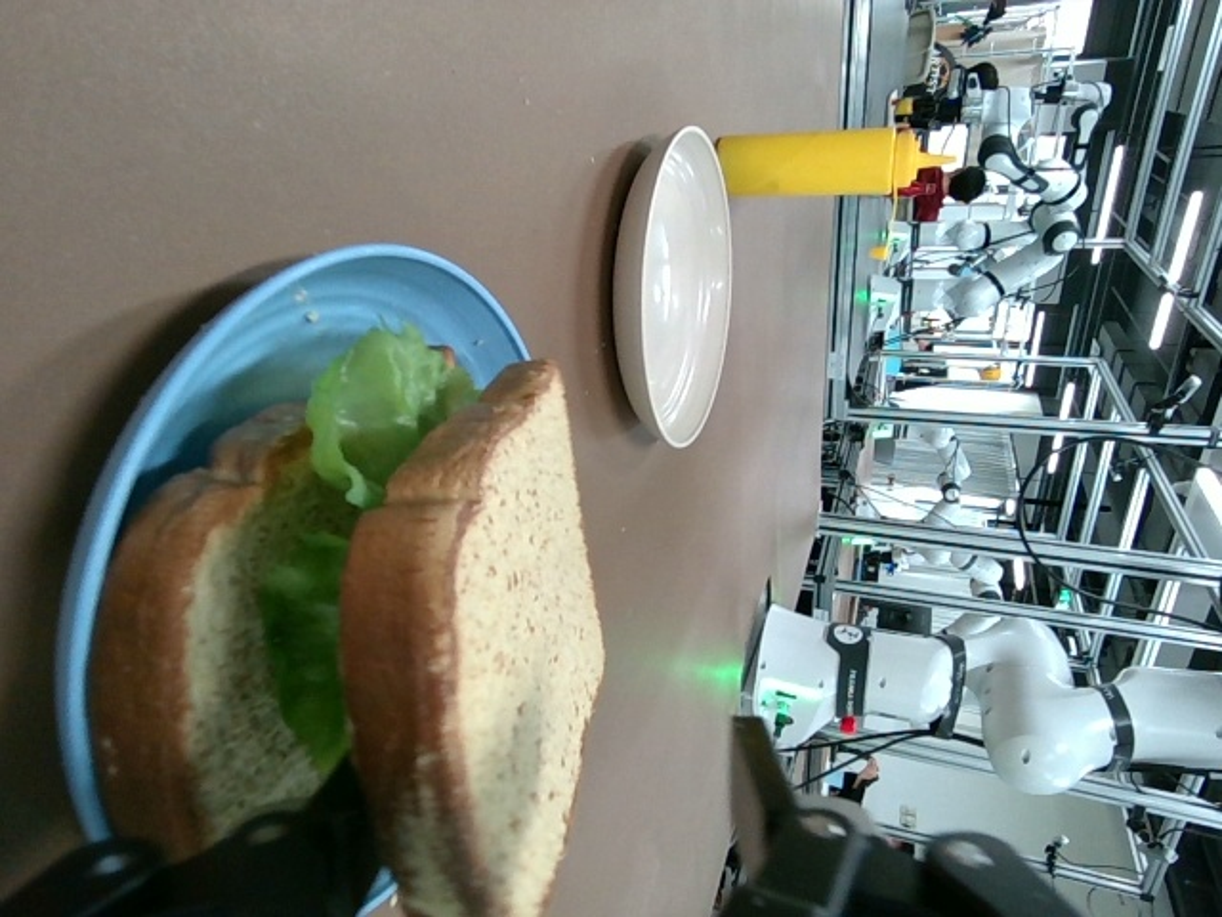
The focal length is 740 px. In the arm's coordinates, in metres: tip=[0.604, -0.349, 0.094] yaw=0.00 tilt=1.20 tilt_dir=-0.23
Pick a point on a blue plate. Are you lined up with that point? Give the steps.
Blue plate: at (256, 358)
Spot straight below the gripper: (554, 742)
Offset right in the picture ≈ 0.014 m, after correcting for the viewing angle (in raw pixels, the point is left of the landing spot)
Offset up in the picture ≈ 0.081 m
Picture right, in the arm's axes = (cos(yaw), sin(yaw)) = (cos(0.00), sin(0.00)) = (1.000, 0.000)
Picture up, in the arm's axes = (-sin(yaw), cos(yaw)) = (0.000, 1.000)
Move = offset right × picture right + offset up × picture up = 0.014 × (1.000, 0.000) + 0.081 × (0.000, 1.000) = (0.014, 0.081) m
Goal = tip + move = (0.604, -0.349) + (0.014, 0.081) = (0.618, -0.268) m
Length of the move = √(0.014² + 0.081²) = 0.082 m
Lined up (within 0.02 m)? 0.082 ≥ 0.02, so no
